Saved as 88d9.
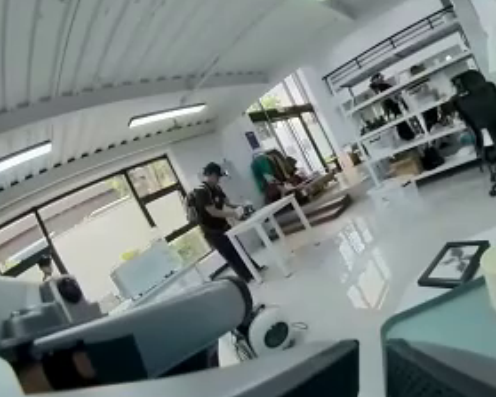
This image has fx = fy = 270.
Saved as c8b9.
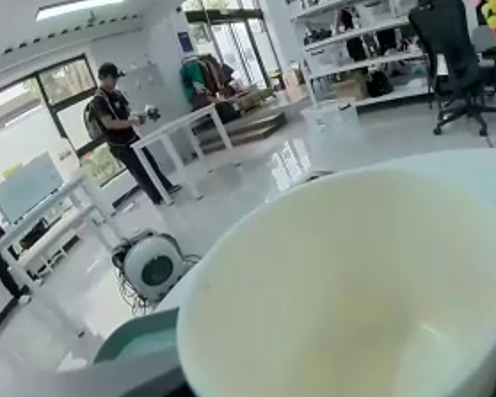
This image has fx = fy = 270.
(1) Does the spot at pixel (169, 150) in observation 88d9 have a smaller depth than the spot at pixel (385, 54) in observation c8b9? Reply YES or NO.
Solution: NO
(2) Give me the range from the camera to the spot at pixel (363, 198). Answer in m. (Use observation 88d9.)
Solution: 4.01 m
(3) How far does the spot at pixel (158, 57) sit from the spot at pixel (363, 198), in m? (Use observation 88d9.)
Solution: 3.41 m
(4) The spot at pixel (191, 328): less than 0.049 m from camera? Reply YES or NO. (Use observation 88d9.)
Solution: NO
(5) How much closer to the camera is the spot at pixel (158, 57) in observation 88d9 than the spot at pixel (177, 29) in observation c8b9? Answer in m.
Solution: 1.63 m
